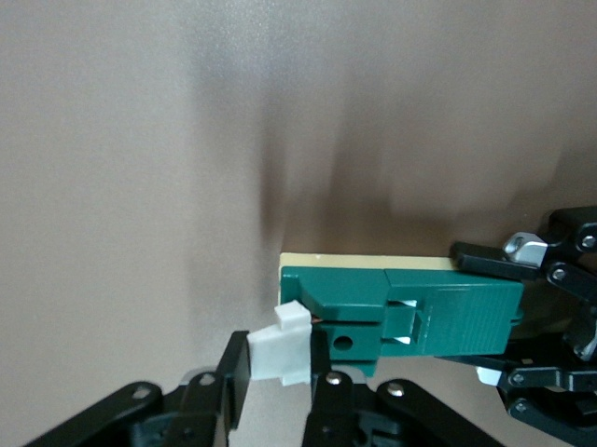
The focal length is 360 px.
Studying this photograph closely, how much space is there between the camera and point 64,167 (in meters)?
0.17

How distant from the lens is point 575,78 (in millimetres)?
167

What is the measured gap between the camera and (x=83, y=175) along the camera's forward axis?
176mm

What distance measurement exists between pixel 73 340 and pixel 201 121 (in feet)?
0.49

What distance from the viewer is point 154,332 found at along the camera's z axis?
0.21 metres

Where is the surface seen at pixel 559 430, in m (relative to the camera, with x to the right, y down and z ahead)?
(0.137, 0.109, 0.190)

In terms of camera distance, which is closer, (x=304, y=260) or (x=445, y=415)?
(x=445, y=415)

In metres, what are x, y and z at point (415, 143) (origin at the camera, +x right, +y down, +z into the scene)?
(0.056, -0.039, 0.175)

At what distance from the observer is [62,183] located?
0.580ft

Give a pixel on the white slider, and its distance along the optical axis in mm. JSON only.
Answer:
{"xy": [280, 349], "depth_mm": 153}

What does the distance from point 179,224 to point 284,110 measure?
7.9 centimetres

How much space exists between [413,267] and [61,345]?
0.673 feet

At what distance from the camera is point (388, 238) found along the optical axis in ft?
0.63

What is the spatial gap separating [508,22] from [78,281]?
247 mm

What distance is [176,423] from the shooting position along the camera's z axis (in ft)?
0.30

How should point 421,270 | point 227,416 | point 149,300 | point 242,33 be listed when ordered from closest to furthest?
point 227,416 < point 242,33 < point 421,270 < point 149,300

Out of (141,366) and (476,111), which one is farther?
(141,366)

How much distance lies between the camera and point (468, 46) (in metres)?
0.16
